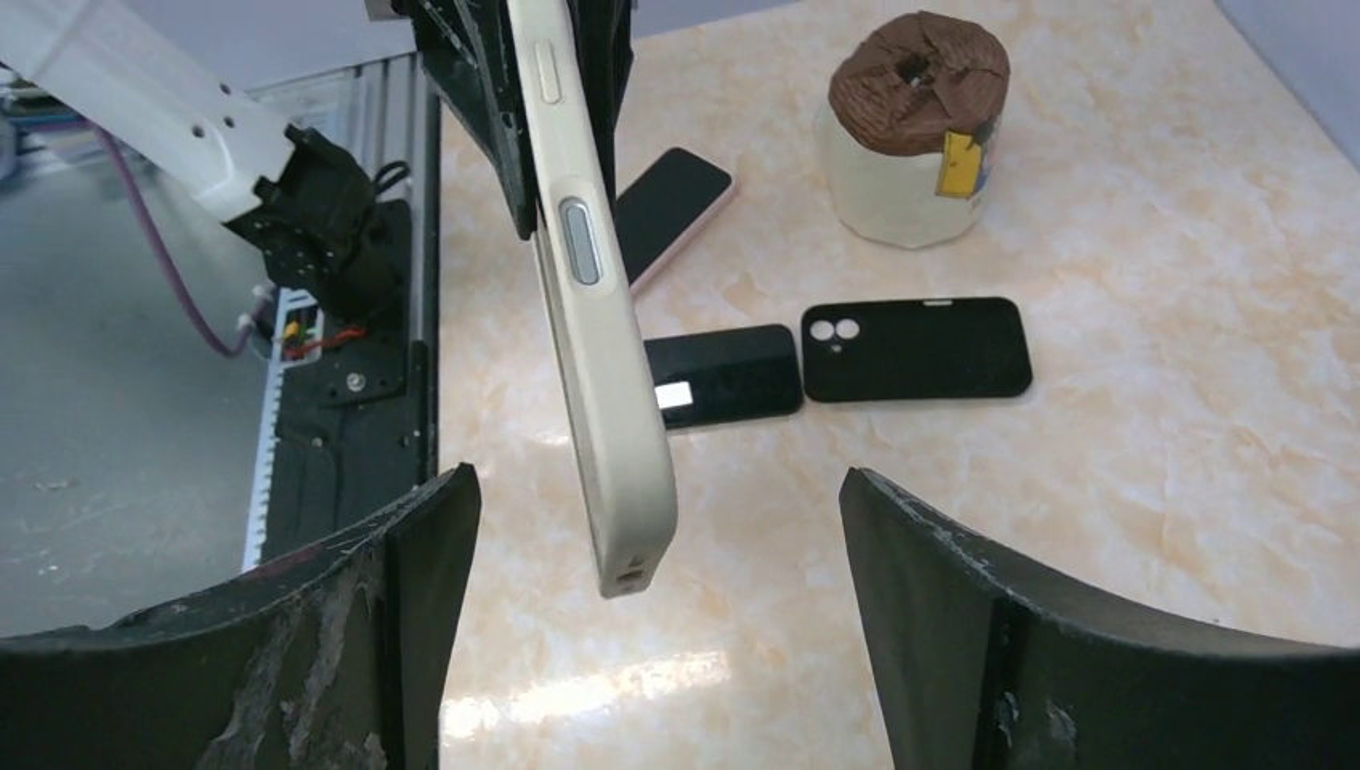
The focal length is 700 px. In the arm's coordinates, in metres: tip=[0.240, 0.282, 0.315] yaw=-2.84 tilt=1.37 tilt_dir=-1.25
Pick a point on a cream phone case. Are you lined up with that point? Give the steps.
Cream phone case: pixel (597, 337)
Going straight down, the gripper lands at: (661, 485)
Error right in the image ≈ -0.005 m
Error up in the image ≈ 0.008 m
Image right, in the arm's axes = (cos(yaw), sin(yaw)) = (cos(-2.84), sin(-2.84)) = (-0.955, -0.297)
Image up, in the arm's axes = (-sin(yaw), cos(yaw)) = (0.297, -0.955)
Move = error right * image right + error up * image up = -0.005 * (-0.955, -0.297) + 0.008 * (0.297, -0.955) = (0.007, -0.006) m
Target = tip + move = (0.240, 0.282) + (0.007, -0.006) = (0.247, 0.276) m
Length of the move = sqrt(0.007^2 + (-0.006)^2) = 0.009 m
Lined up (within 0.02 m)? 0.009 < 0.02, so yes
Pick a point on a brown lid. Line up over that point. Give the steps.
Brown lid: pixel (918, 84)
Going straight down, the gripper lands at: (661, 485)
Error right in the image ≈ 0.145 m
Error up in the image ≈ 0.344 m
Image right, in the arm's axes = (cos(yaw), sin(yaw)) = (cos(-2.84), sin(-2.84)) = (-0.955, -0.297)
Image up, in the arm's axes = (-sin(yaw), cos(yaw)) = (0.297, -0.955)
Move = error right * image right + error up * image up = 0.145 * (-0.955, -0.297) + 0.344 * (0.297, -0.955) = (-0.036, -0.372) m
Target = tip + move = (0.240, 0.282) + (-0.036, -0.372) = (0.204, -0.090) m
Length of the move = sqrt((-0.036)^2 + (-0.372)^2) = 0.374 m
Lined up to begin with (within 0.02 m)? 0.374 >= 0.02, so no
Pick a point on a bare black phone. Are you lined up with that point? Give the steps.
Bare black phone: pixel (903, 348)
Going straight down, the gripper lands at: (661, 485)
Error right in the image ≈ 0.132 m
Error up in the image ≈ 0.206 m
Image right, in the arm's axes = (cos(yaw), sin(yaw)) = (cos(-2.84), sin(-2.84)) = (-0.955, -0.297)
Image up, in the arm's axes = (-sin(yaw), cos(yaw)) = (0.297, -0.955)
Move = error right * image right + error up * image up = 0.132 * (-0.955, -0.297) + 0.206 * (0.297, -0.955) = (-0.065, -0.236) m
Target = tip + move = (0.240, 0.282) + (-0.065, -0.236) = (0.175, 0.046) m
Length of the move = sqrt((-0.065)^2 + (-0.236)^2) = 0.245 m
Lined up (within 0.02 m)? 0.245 >= 0.02, so no
